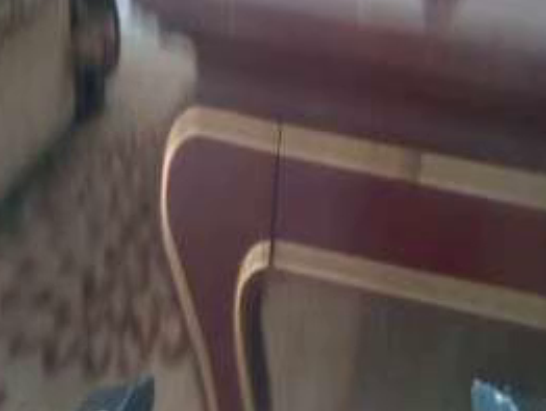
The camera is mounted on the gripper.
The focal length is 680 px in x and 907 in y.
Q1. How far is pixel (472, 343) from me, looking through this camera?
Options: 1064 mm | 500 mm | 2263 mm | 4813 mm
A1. 1064 mm

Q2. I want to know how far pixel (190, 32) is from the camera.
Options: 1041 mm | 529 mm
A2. 529 mm

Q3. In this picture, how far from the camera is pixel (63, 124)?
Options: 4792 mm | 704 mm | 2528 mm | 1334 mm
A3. 1334 mm

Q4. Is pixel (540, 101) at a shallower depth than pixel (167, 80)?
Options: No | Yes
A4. Yes

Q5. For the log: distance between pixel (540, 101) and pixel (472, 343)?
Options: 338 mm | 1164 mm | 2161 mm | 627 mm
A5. 627 mm

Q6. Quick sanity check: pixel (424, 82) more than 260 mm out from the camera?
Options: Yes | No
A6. Yes

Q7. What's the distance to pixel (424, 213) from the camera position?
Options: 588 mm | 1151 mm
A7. 588 mm

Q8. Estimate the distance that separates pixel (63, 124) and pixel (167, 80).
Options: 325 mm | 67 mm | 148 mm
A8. 325 mm

